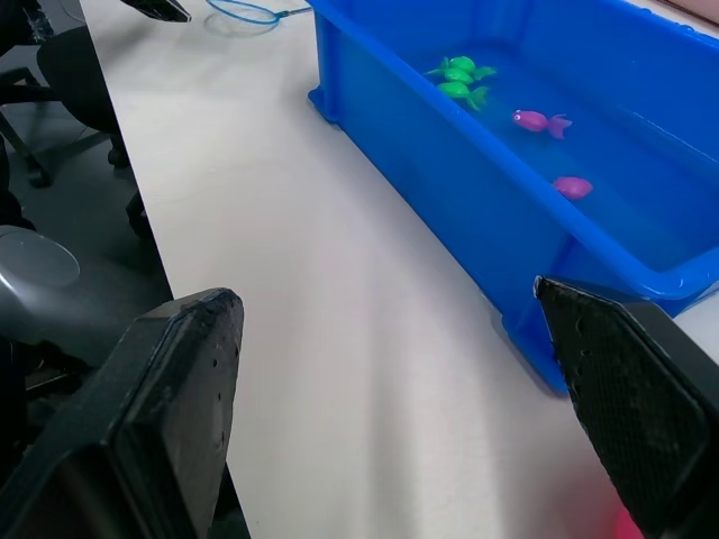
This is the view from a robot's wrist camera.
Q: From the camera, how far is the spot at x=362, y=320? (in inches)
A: Maybe 9.1 inches.
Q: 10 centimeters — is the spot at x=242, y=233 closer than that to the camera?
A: no
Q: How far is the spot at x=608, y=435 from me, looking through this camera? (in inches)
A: Around 2.9 inches.
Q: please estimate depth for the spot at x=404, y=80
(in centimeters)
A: Approximately 21.7 centimeters.
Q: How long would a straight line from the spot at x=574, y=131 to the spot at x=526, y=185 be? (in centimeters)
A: Somewhere around 18.5 centimeters.
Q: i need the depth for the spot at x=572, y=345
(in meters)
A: The camera is 0.085 meters from the spot at x=572, y=345.
